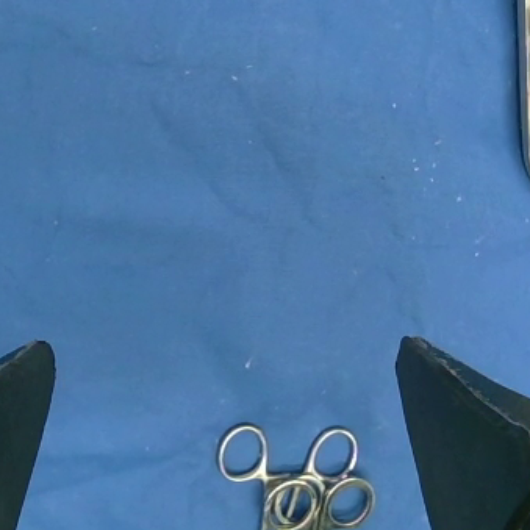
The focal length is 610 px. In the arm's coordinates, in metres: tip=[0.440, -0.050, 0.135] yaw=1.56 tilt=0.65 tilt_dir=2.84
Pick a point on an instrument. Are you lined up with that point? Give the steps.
Instrument: at (300, 499)
Spot straight below the gripper: (178, 244)
Error right in the picture ≈ 0.057 m
Error up in the picture ≈ -0.132 m
Picture right, in the arm's axes = (cos(yaw), sin(yaw)) = (cos(1.56), sin(1.56)) = (0.011, 1.000)
Picture up, in the arm's axes = (-sin(yaw), cos(yaw)) = (-1.000, 0.011)
Move = error right * picture right + error up * picture up = 0.057 * (0.011, 1.000) + (-0.132) * (-1.000, 0.011) = (0.133, 0.056) m
Target = tip + move = (0.440, -0.050) + (0.133, 0.056) = (0.573, 0.006) m
Length of the move = sqrt(0.133^2 + 0.056^2) = 0.144 m
Lined up (within 0.02 m)? 0.144 >= 0.02, so no
